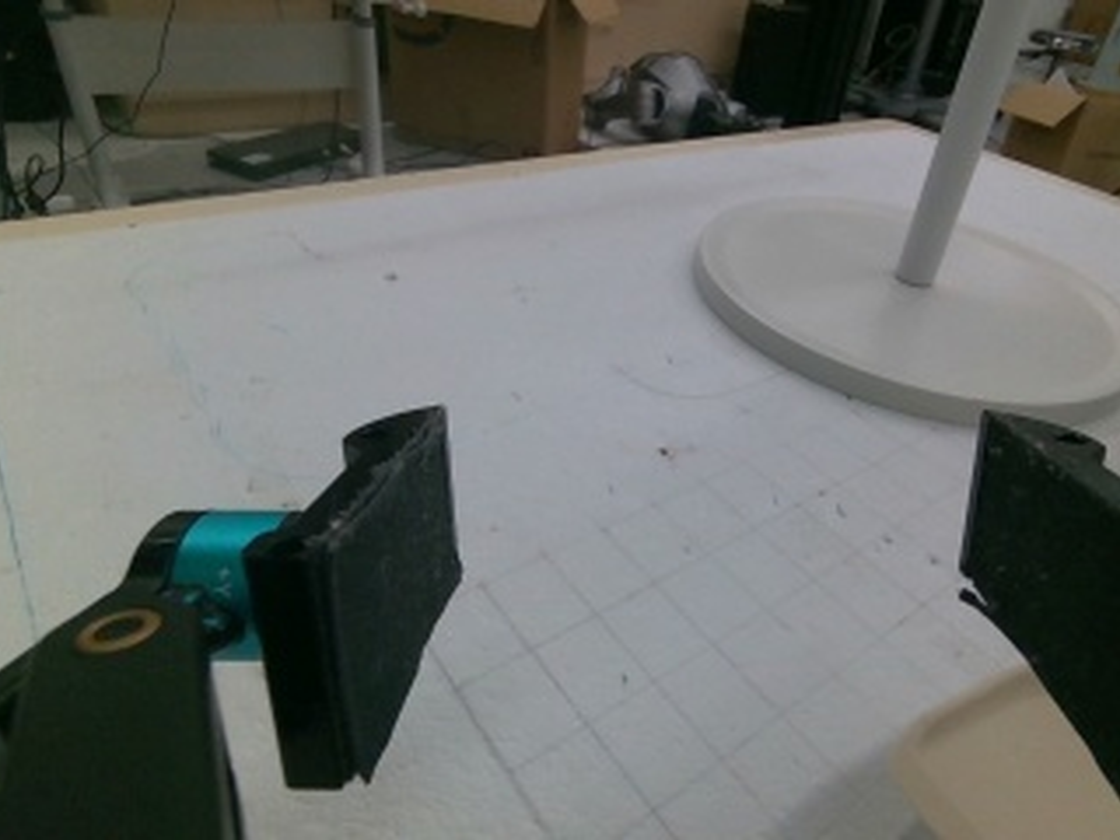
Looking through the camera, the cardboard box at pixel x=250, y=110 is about 216 cm away.
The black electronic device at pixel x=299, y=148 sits 206 cm from the camera.
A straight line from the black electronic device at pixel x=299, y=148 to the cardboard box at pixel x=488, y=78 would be 57 cm long.
